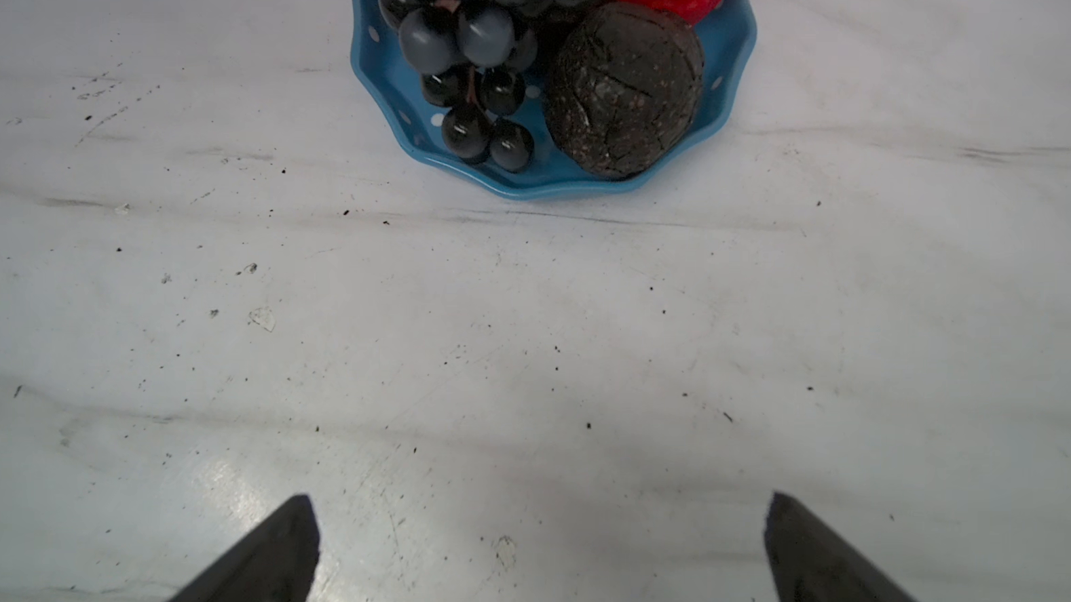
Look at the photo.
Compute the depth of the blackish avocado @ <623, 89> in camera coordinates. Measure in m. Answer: 0.161 m or so.
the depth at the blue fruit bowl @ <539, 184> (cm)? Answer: Its depth is about 20.3 cm.
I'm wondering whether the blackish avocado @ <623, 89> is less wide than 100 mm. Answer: yes
